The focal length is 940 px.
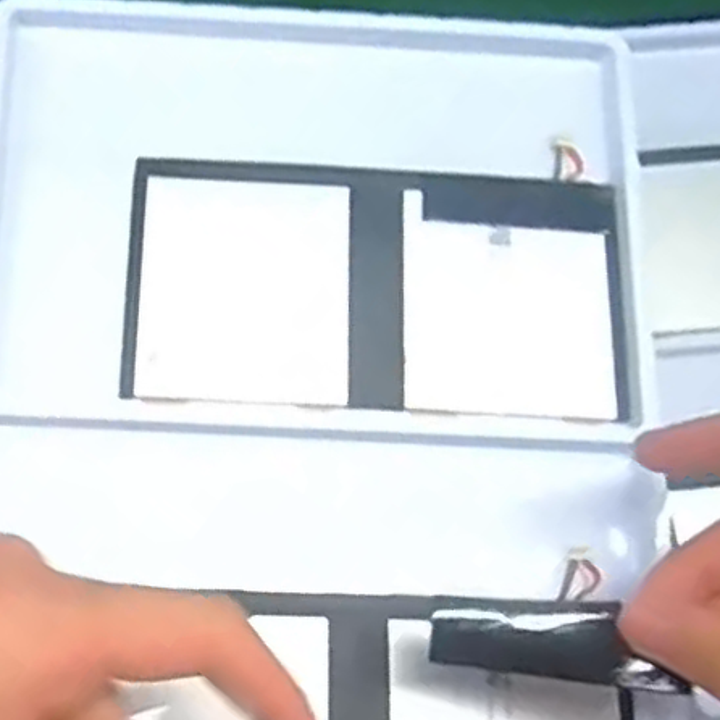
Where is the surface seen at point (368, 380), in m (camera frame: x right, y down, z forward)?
(0.002, 0.009, 0.334)

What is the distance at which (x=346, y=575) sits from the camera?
31.9cm

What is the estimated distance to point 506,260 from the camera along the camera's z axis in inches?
14.28

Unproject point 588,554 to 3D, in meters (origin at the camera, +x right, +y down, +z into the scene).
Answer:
(0.075, 0.067, 0.327)

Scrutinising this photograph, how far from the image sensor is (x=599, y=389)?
35.1 centimetres

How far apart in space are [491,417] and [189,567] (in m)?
0.116

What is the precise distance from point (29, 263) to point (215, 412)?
84 millimetres

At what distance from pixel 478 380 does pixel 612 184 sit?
0.095m

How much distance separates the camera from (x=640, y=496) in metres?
0.342

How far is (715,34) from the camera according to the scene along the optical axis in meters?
0.518

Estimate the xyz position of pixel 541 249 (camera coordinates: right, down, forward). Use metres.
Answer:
(0.063, -0.037, 0.367)

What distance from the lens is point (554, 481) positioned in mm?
336

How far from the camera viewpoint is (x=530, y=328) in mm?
356

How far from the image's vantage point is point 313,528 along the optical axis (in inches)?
12.74

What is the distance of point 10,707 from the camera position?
16.2 cm
